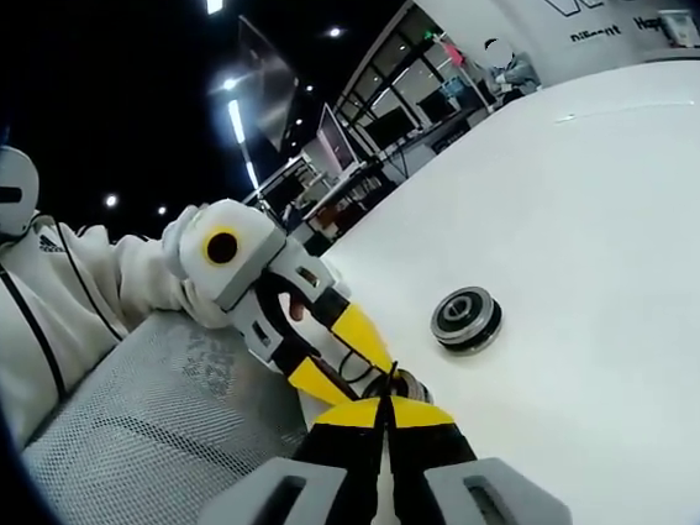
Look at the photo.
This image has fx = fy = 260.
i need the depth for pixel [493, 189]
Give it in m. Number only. 0.283
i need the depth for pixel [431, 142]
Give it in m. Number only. 1.938
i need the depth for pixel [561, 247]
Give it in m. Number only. 0.136
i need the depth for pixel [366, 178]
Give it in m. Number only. 0.885
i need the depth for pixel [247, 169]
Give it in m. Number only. 4.425
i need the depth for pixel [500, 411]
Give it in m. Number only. 0.092
